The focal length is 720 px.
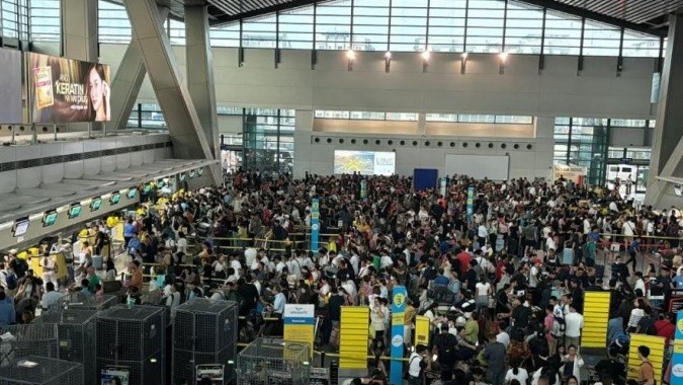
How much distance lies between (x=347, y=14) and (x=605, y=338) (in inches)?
1036

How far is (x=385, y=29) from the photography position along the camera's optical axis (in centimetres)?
3638

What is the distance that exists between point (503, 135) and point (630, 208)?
1192cm

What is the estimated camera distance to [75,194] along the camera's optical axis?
15.6 metres

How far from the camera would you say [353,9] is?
36067 millimetres

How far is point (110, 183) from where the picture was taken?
18.0 meters

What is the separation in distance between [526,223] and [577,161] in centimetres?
1806

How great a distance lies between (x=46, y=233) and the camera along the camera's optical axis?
59.5 feet

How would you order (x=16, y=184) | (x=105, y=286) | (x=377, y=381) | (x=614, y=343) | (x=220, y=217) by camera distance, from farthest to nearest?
1. (x=220, y=217)
2. (x=16, y=184)
3. (x=105, y=286)
4. (x=614, y=343)
5. (x=377, y=381)

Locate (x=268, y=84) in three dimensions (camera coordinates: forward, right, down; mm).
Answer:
(36884, -3762, -5548)

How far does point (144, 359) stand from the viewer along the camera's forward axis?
9.94 meters

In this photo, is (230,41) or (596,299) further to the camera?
(230,41)

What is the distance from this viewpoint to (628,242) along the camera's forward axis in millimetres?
21552

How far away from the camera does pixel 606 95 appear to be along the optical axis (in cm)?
3647

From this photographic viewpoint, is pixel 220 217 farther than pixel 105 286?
Yes

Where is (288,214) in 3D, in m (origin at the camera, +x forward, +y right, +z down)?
(22.70, -1.68, 0.69)

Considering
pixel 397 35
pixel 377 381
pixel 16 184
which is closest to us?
pixel 377 381

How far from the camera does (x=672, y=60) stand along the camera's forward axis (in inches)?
1151

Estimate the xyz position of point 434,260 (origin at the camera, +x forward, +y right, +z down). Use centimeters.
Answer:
(1635, 212, 156)

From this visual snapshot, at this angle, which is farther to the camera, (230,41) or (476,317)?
(230,41)

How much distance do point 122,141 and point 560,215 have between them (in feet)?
46.8

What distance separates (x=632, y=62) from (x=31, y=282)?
104 feet

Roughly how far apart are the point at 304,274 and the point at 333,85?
23.3 m
